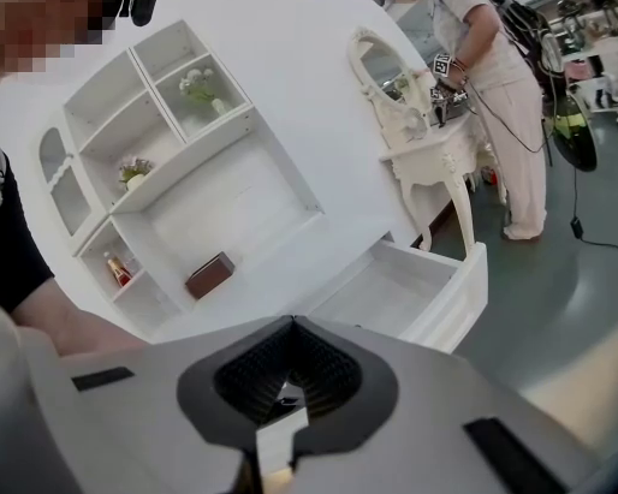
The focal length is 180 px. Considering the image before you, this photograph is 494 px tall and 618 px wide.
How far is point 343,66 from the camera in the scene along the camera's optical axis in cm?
82.3

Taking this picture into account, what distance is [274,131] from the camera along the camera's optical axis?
0.593 metres

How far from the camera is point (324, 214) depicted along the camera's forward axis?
29.26 inches

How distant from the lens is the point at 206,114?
66.5 cm

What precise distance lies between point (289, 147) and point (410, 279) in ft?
1.957

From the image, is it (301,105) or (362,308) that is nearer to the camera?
(362,308)

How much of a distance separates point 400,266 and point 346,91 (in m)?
1.082

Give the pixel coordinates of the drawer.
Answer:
(440, 285)

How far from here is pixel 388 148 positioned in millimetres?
1040

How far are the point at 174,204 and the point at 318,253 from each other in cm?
74.1

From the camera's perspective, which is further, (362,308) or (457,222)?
(457,222)

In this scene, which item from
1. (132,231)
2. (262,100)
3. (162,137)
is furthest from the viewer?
(262,100)

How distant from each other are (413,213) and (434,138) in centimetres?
53.3

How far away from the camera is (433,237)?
51.56 inches

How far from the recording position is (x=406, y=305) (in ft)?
1.130

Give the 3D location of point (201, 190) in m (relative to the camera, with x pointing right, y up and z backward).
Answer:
(-0.516, 0.265, -0.759)

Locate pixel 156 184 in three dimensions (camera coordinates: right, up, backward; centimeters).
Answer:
(-62.5, 24.7, -57.7)

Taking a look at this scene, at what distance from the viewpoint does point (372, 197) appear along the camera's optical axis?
1.065 metres
